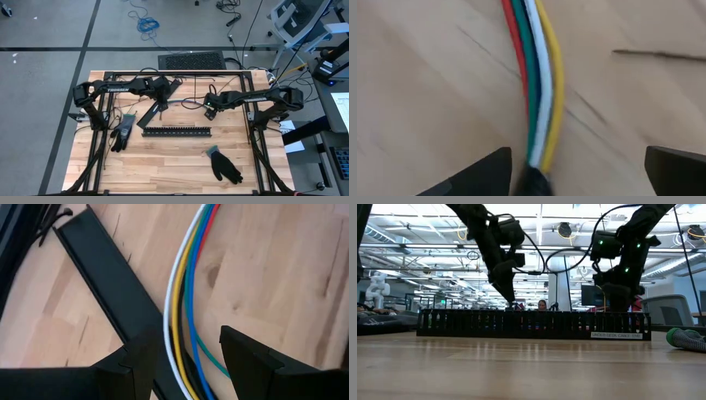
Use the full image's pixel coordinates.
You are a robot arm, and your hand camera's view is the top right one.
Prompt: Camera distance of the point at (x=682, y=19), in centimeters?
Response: 13.7 cm

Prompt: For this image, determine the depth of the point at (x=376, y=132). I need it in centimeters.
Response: 13.3 cm

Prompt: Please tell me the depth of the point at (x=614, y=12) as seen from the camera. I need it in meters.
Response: 0.136 m

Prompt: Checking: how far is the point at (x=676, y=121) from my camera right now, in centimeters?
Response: 13.5 cm

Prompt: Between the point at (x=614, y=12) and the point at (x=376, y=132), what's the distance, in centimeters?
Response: 13.9 cm

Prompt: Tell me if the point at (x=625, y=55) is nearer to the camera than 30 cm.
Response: yes

